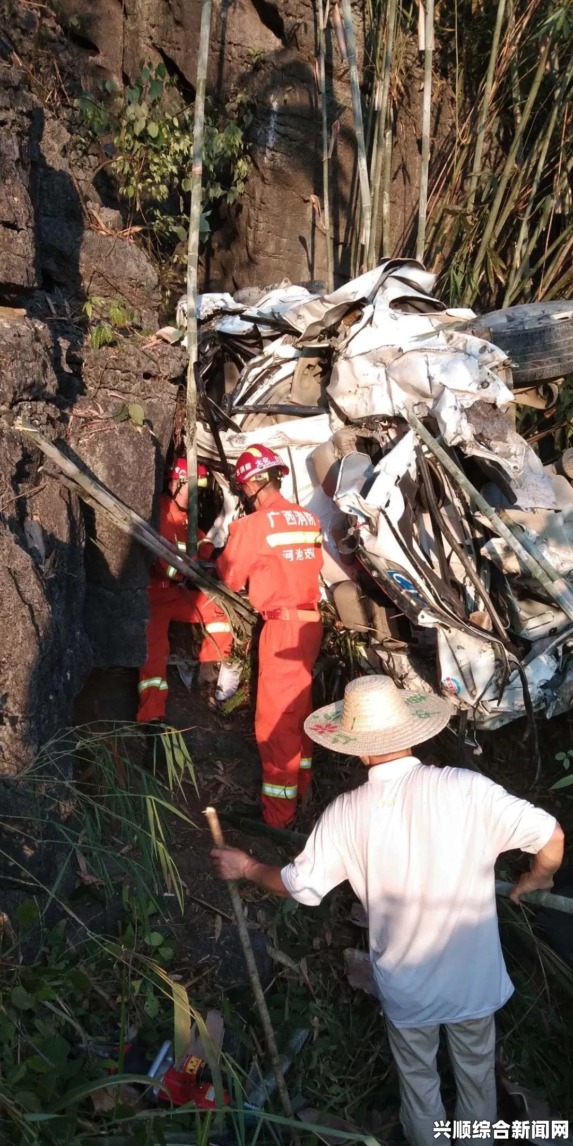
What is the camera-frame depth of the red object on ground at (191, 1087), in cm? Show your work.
Edge pixels: (161, 1084), (229, 1098)
Actual size across the line of sight ≈ 22.8 cm
Size in the image = √((229 − 161)² + (1098 − 1084)²) = 69 px
Focal length ≈ 850 px
Distance = focal length × actual size / size in the image = 850 × 22.8 / 69 = 280.9 cm
